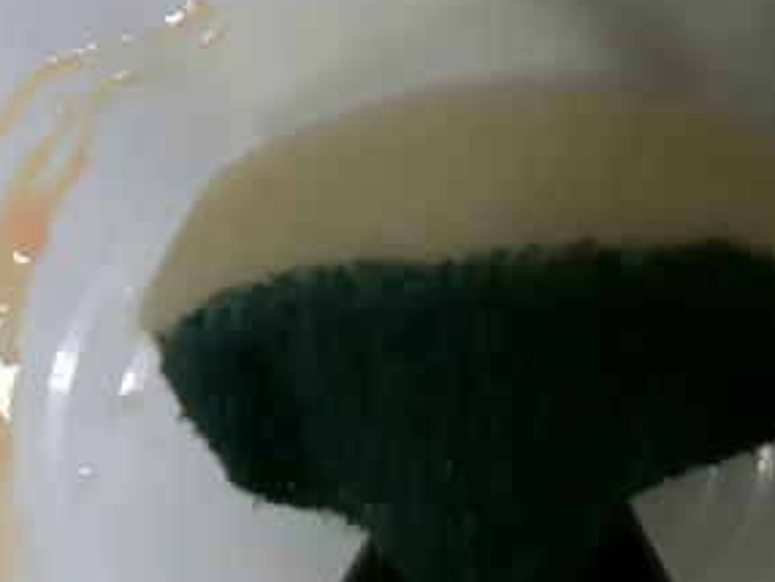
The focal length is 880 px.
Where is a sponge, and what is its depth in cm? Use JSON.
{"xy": [448, 442], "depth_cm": 7.1}
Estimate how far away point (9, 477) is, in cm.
9.4
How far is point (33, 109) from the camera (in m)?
0.08
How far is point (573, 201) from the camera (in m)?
0.09
